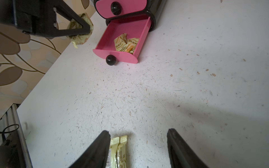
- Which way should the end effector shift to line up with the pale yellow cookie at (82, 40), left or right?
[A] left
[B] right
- A
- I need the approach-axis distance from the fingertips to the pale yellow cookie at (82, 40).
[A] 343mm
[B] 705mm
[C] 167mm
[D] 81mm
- C
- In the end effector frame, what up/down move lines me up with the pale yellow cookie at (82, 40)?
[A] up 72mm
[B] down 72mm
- A
